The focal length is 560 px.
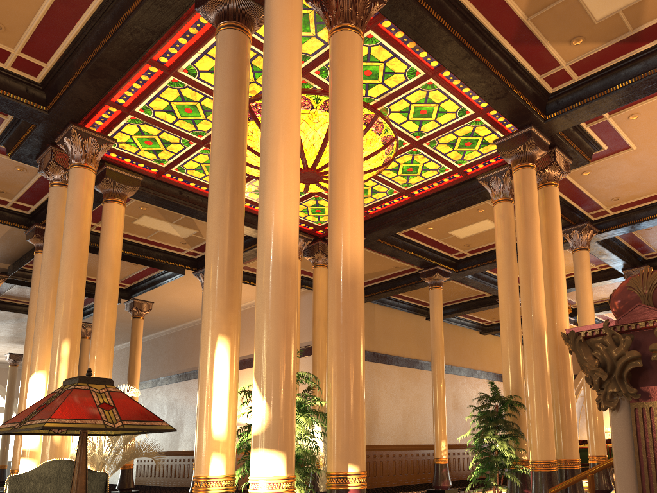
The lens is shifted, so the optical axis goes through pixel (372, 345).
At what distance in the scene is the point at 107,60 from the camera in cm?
686

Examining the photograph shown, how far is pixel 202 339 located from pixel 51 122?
540 centimetres

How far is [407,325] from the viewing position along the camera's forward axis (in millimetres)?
19931

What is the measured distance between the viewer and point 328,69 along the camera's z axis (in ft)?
24.7

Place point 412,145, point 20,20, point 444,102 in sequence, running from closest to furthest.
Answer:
point 20,20 < point 444,102 < point 412,145

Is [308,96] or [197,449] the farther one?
[308,96]

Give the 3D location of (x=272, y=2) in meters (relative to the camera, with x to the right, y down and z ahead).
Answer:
(-0.95, -3.12, 5.07)

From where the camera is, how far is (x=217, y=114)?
18.0 ft

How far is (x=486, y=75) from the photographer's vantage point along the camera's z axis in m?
7.30

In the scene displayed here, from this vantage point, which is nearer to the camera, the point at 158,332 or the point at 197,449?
the point at 197,449

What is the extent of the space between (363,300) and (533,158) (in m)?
4.88

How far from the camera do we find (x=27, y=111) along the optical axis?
782cm

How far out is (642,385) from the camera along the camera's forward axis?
5.34 feet

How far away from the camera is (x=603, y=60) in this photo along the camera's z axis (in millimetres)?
7521

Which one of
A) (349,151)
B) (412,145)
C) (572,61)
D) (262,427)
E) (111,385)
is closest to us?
(111,385)

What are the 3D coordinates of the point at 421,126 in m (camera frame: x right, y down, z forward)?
(0.74, -3.51, 8.90)

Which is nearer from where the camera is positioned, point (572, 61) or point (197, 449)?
point (197, 449)

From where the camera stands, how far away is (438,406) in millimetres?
14244

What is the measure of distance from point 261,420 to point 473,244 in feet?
35.4

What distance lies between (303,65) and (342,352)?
4.54 m

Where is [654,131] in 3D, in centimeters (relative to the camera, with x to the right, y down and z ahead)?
(462, -355, 924)

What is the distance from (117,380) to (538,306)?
22.8 m

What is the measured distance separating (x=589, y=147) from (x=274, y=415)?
7.85 meters
